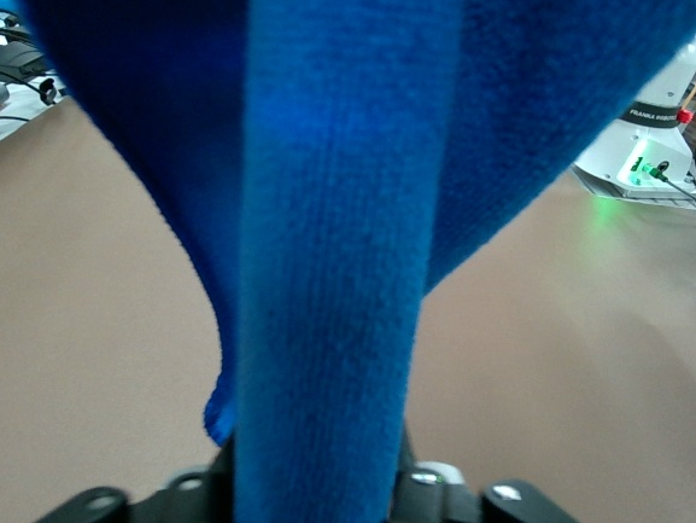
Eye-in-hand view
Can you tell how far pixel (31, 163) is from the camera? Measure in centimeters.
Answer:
64.5 centimeters
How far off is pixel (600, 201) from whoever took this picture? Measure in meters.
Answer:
0.796 meters
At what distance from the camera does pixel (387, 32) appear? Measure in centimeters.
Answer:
6.2 centimeters
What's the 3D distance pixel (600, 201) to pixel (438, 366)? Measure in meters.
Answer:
0.537 meters
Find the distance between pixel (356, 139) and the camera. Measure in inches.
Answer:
2.6 inches
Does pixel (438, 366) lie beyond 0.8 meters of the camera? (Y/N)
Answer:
N
